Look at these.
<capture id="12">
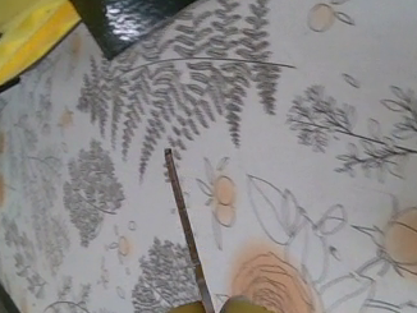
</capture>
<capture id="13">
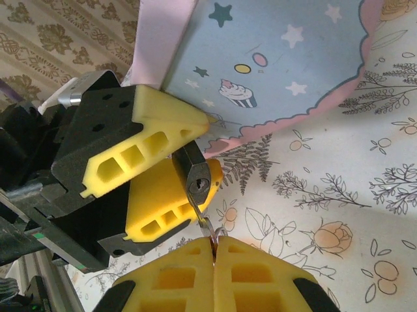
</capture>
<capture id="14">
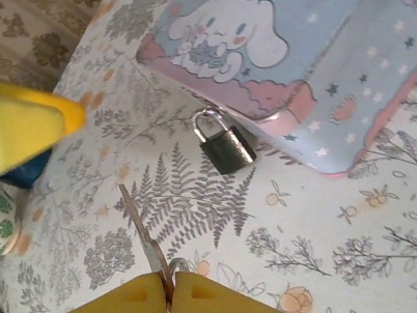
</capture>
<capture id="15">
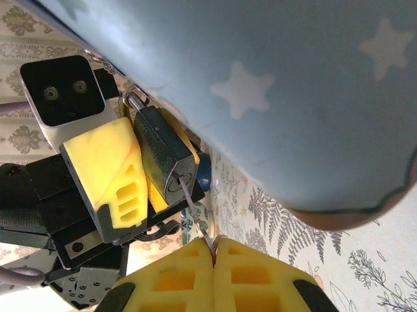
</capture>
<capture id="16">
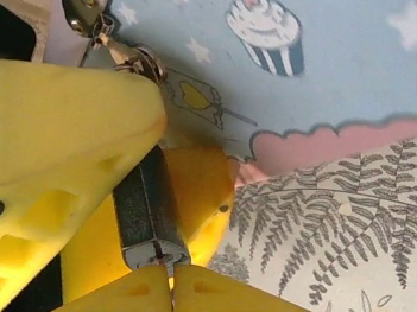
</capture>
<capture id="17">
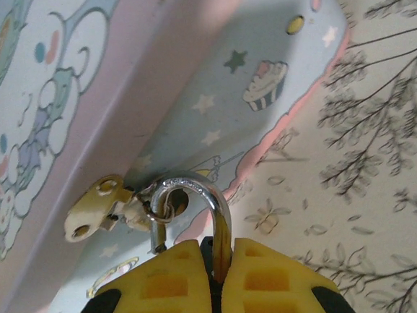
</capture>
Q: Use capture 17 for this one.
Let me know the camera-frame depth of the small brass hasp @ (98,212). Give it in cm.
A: From the lens, the small brass hasp @ (98,212) is about 7.4 cm away.
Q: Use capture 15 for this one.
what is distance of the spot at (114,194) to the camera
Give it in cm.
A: The distance from the camera to the spot at (114,194) comes out to 10.9 cm.
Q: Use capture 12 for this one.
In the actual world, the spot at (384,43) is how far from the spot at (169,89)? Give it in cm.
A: Between the spot at (384,43) and the spot at (169,89), the distance is 9.9 cm.
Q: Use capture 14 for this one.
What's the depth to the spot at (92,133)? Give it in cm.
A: The estimated depth of the spot at (92,133) from the camera is 48.2 cm.
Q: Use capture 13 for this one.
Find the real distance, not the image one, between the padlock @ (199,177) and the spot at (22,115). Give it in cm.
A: The segment joining the padlock @ (199,177) and the spot at (22,115) has a length of 8.7 cm.
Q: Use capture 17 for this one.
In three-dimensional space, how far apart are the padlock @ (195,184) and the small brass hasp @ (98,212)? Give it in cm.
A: The vector from the padlock @ (195,184) to the small brass hasp @ (98,212) has a length of 2.7 cm.
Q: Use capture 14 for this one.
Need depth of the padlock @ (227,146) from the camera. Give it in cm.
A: From the lens, the padlock @ (227,146) is about 28.3 cm away.
